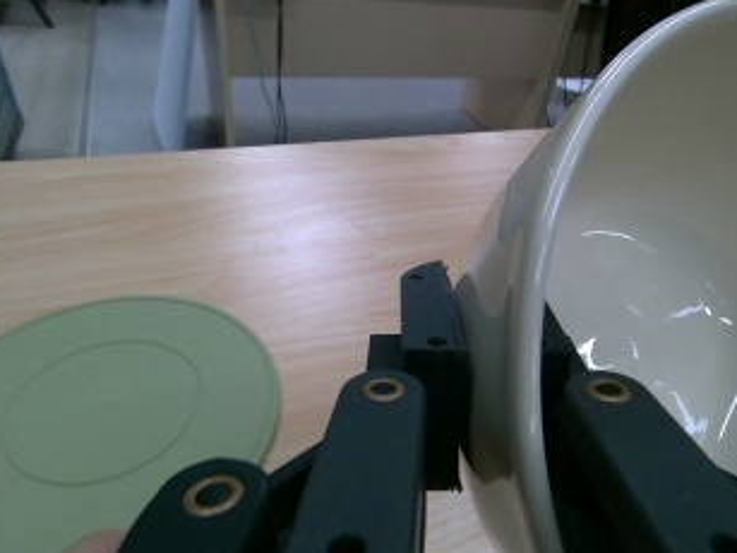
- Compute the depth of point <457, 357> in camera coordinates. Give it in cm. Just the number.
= 7.9
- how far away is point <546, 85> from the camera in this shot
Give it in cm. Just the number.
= 183.1
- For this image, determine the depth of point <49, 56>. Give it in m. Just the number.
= 2.444
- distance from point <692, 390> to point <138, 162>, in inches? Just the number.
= 17.2
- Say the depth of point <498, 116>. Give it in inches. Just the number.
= 86.5
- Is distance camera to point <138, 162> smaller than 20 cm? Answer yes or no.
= No
